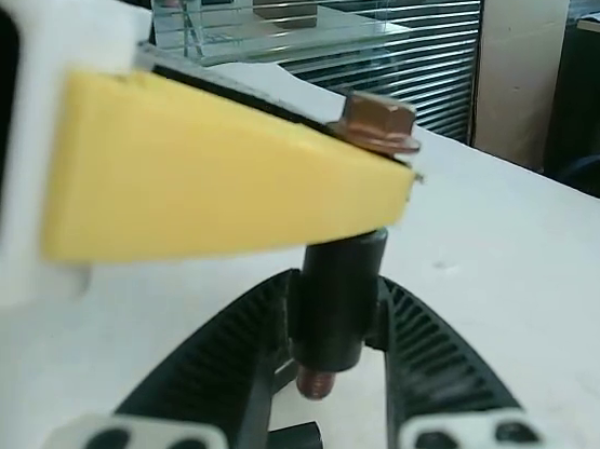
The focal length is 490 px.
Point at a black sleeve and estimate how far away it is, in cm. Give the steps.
Pixel: (337, 311)
Opposite edges: (289, 292), (377, 304)
Apparent size = √((377 - 289)² + (304 - 292)²) = 89 px
True size ≈ 2.3 cm
Distance from the camera = focal length × true size / apparent size = 490 × 2.3 / 89 = 12.7 cm
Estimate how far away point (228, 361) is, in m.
0.096
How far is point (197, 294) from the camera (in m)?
0.322
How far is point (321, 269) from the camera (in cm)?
11.9
